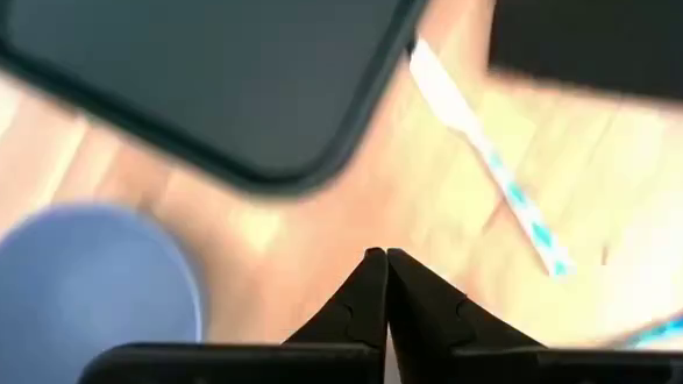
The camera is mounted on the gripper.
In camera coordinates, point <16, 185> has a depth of 28 centimetres.
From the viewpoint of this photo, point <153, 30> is 29 centimetres away.
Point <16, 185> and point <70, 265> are 8 centimetres apart.
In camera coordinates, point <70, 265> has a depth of 27 centimetres.
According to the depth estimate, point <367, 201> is 28 centimetres from the camera.
